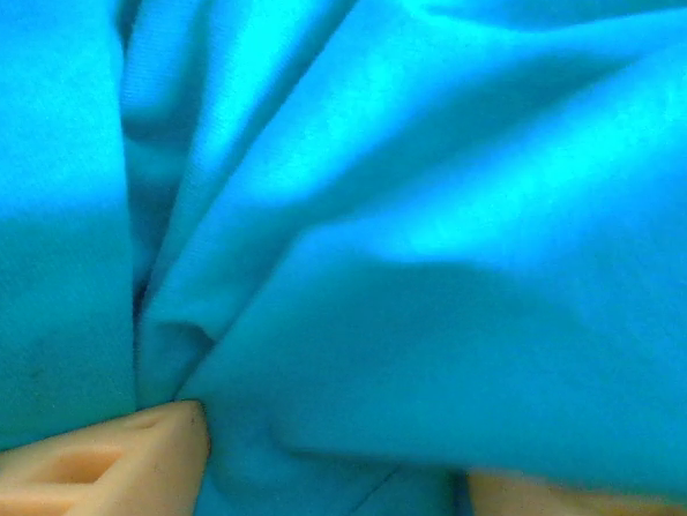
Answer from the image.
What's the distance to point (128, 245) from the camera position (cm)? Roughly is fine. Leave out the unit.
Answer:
7
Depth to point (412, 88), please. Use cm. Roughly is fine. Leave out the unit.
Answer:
7
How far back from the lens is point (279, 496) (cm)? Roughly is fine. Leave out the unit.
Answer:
8
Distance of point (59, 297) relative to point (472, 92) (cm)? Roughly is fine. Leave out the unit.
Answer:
7
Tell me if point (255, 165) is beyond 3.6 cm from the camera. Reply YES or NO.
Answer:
YES.
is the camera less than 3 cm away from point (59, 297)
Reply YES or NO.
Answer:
NO.
